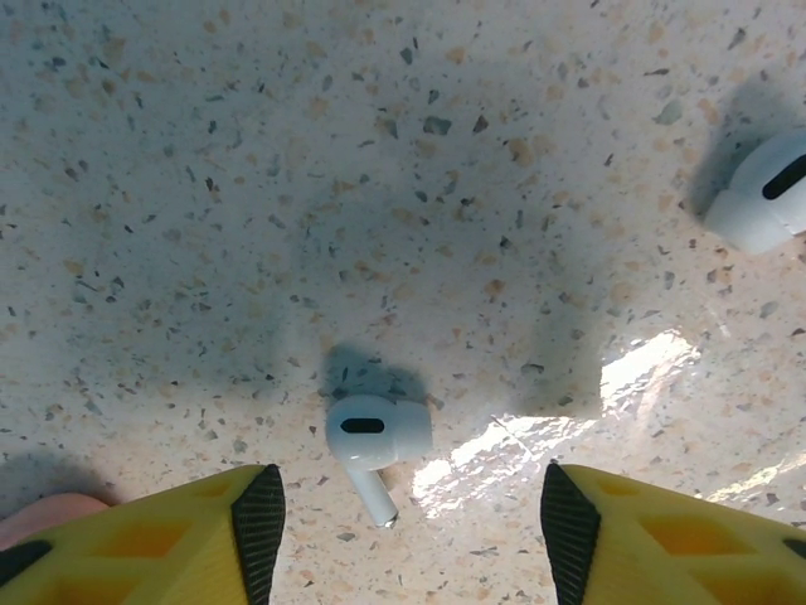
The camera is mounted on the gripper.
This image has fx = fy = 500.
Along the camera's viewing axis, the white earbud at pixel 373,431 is 3.8 inches out.
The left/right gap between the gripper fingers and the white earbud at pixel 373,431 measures 0.3 inches left.
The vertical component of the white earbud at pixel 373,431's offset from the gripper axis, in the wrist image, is 0.3 inches up.
